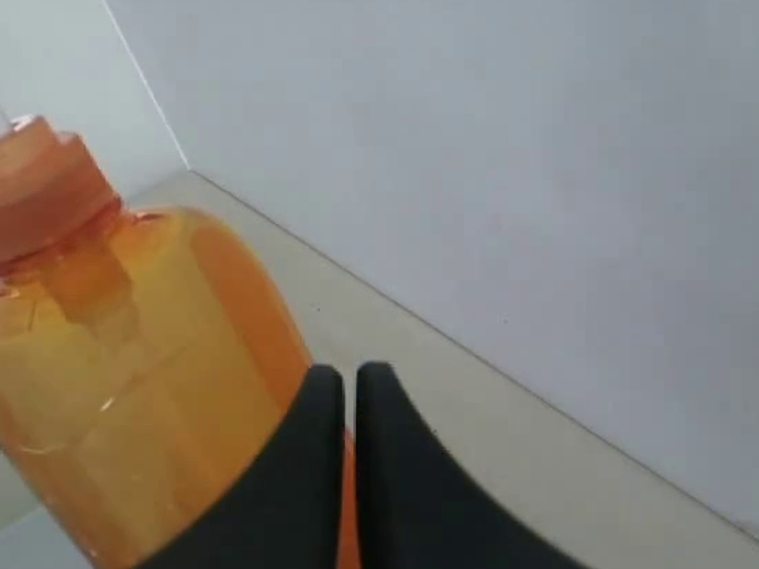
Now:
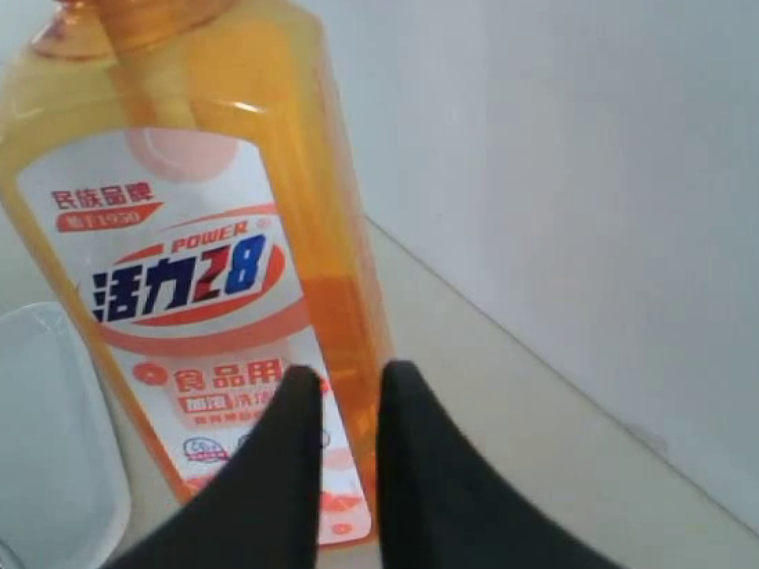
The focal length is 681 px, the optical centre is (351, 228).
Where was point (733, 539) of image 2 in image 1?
out of view
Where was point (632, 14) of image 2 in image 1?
[647, 119]
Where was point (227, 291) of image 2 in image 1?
hidden
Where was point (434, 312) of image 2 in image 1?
[515, 420]
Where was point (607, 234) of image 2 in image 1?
[672, 325]
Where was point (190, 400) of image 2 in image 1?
hidden
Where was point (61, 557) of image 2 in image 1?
out of view
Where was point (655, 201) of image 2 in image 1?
[712, 288]
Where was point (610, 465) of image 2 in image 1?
out of view
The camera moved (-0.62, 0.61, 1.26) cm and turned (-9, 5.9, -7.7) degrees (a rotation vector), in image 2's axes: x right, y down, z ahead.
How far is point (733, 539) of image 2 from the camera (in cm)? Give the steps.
Same point in image 1: out of view, so can't triangulate
Estimated depth ~ 24.3 cm
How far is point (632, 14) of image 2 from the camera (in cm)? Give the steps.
Same point in image 1: (647, 119)
Lens distortion: small
Corrected for the turn = (647, 119) rotated by (9, -5.9, 7.7) degrees = (594, 49)
Shift in x = 594 - 632 = -38 px
Pixels from centre = 594 - 351 = 243 px
Depth = (focal length * move right - pixels from centre * move ahead) / shift = (681 * (-0.62) - 243 * 1.26) / (-38) = (-422.22 - 306.18) / (-38) = -728.4 / (-38) = 19.2 cm
